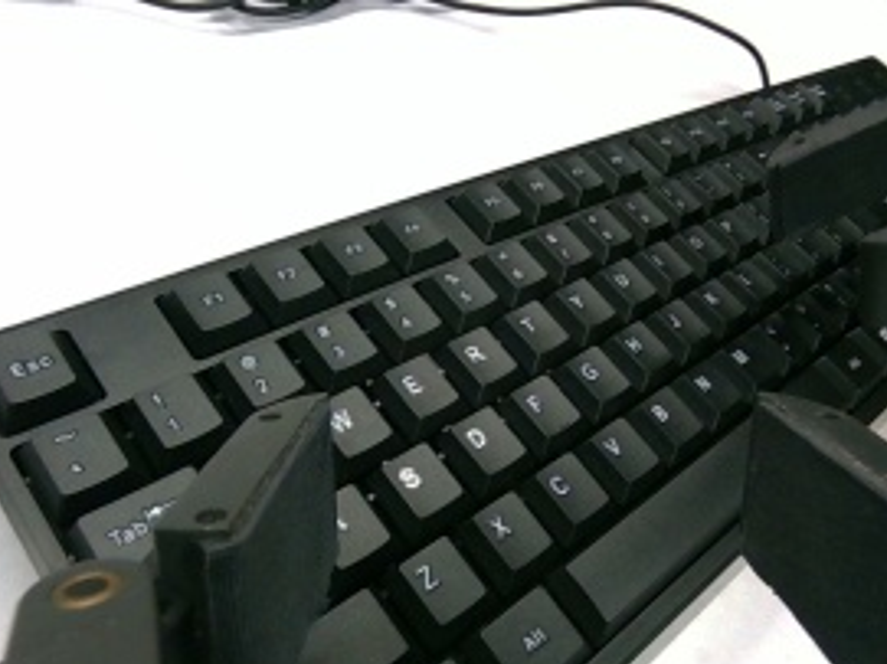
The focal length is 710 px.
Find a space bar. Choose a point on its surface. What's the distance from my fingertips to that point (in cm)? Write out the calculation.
Where the fingertips would meet: at (544, 440), depth ≈ 11.4 cm
Space bar: at (630, 564), depth ≈ 15.4 cm
Ahead = object depth - fingertip depth = 15.4 - 11.4 = 4.0 cm
Right of the fingertips ≈ 2.2 cm
Down from the fingertips ≈ 3.0 cm
Total distance = √(ahead² + right² + down²) = √(4.0² + 2.2² + 3.0²) = 5.5 cm
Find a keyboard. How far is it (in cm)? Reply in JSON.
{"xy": [538, 322], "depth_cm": 18.3}
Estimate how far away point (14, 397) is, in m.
0.132
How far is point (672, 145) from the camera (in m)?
0.251
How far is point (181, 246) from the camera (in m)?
0.192
